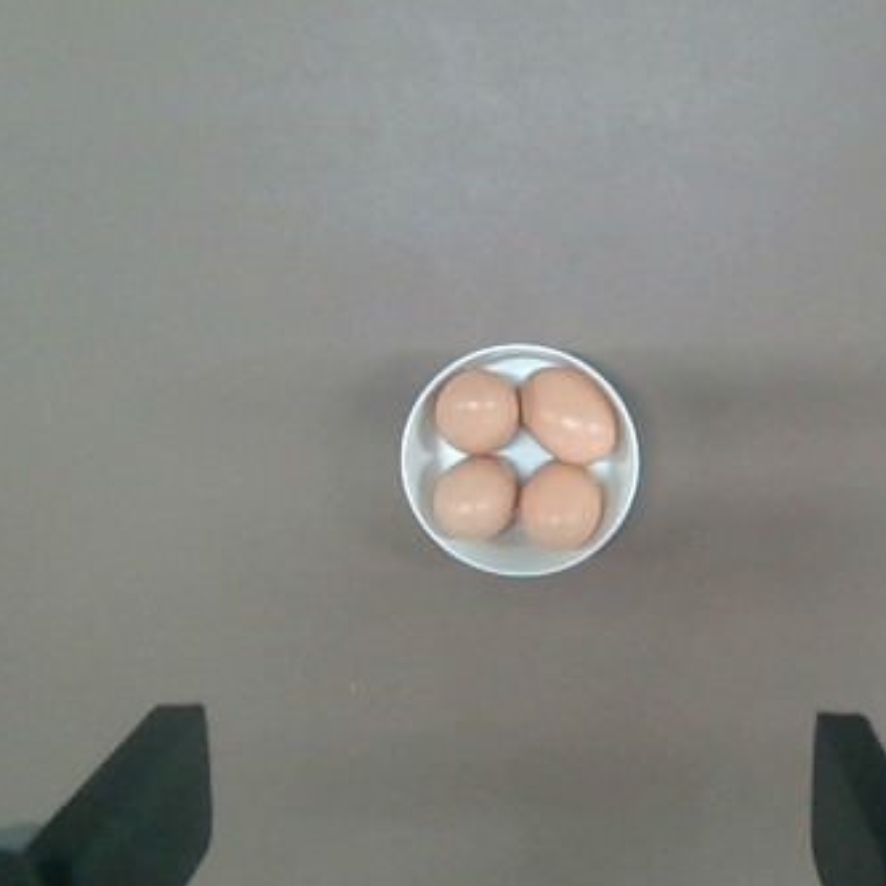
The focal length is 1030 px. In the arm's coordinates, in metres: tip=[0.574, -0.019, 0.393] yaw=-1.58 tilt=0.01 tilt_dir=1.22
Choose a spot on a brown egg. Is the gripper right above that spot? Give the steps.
Brown egg: pixel (568, 413)
Spot straight below the gripper: (567, 402)
Offset right in the image ≈ 0.000 m
Offset up in the image ≈ -0.006 m
Image right, in the arm's axes = (cos(yaw), sin(yaw)) = (cos(-1.58), sin(-1.58)) = (-0.009, -1.000)
Image up, in the arm's axes = (-sin(yaw), cos(yaw)) = (1.000, -0.009)
Move = offset right × image right + offset up × image up = 0.000 × (-0.009, -1.000) + (-0.006) × (1.000, -0.009) = (-0.006, 0.000) m
Goal = tip + move = (0.574, -0.019) + (-0.006, 0.000) = (0.568, -0.019) m
Length of the move = √((-0.006)² + 0.000²) = 0.006 m
Lined up (within 0.02 m)? 0.006 < 0.02, so yes
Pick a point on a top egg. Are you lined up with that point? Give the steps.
Top egg: pixel (480, 400)
Spot straight below the gripper: (567, 402)
Offset right in the image ≈ -0.043 m
Offset up in the image ≈ 0.003 m
Image right, in the arm's axes = (cos(yaw), sin(yaw)) = (cos(-1.58), sin(-1.58)) = (-0.009, -1.000)
Image up, in the arm's axes = (-sin(yaw), cos(yaw)) = (1.000, -0.009)
Move = offset right × image right + offset up × image up = -0.043 × (-0.009, -1.000) + 0.003 × (1.000, -0.009) = (0.003, 0.043) m
Goal = tip + move = (0.574, -0.019) + (0.003, 0.043) = (0.577, 0.024) m
Length of the move = √(0.003² + 0.043²) = 0.043 m
Lined up (within 0.02 m)? 0.043 ≥ 0.02, so no
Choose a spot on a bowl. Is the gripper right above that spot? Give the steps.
Bowl: pixel (427, 453)
Spot straight below the gripper: (567, 402)
Offset right in the image ≈ -0.074 m
Offset up in the image ≈ -0.028 m
Image right, in the arm's axes = (cos(yaw), sin(yaw)) = (cos(-1.58), sin(-1.58)) = (-0.009, -1.000)
Image up, in the arm's axes = (-sin(yaw), cos(yaw)) = (1.000, -0.009)
Move = offset right × image right + offset up × image up = -0.074 × (-0.009, -1.000) + (-0.028) × (1.000, -0.009) = (-0.027, 0.074) m
Goal = tip + move = (0.574, -0.019) + (-0.027, 0.074) = (0.547, 0.055) m
Length of the move = √((-0.027)² + 0.074²) = 0.079 m
Lined up (within 0.02 m)? 0.079 ≥ 0.02, so no
